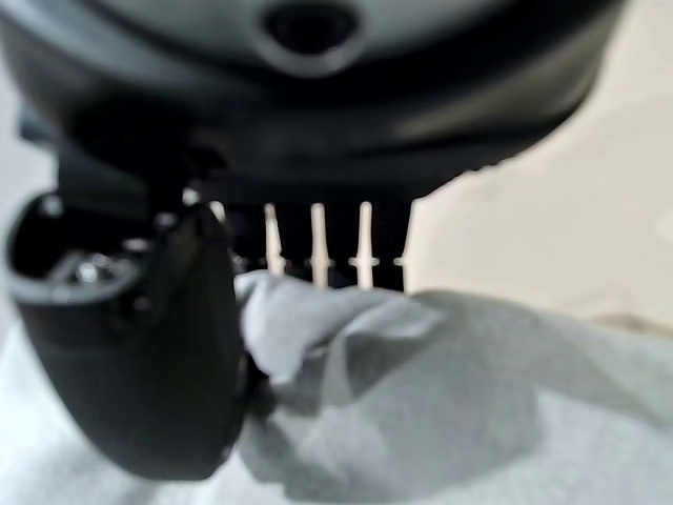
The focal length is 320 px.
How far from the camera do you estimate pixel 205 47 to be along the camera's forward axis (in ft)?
0.141

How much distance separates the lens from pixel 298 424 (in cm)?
10.2

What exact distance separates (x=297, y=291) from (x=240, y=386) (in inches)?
1.50

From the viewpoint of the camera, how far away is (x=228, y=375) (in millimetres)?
90

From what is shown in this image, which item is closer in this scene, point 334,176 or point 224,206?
point 334,176

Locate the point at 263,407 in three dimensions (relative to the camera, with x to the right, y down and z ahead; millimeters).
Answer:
(-25, 49, 108)

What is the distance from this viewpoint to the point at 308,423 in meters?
0.101

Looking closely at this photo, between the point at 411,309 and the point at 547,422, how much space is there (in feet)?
0.207

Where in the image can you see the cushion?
(442, 400)

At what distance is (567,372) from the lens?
11.9 centimetres

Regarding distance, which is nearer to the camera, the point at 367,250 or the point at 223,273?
the point at 223,273

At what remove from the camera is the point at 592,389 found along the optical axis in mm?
118

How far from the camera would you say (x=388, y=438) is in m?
0.104

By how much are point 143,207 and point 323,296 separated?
70 mm

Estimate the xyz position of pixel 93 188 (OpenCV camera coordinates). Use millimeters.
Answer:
(-46, -14, 60)

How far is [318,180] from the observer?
69 millimetres

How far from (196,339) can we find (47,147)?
0.047 m

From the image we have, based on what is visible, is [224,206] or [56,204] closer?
[56,204]
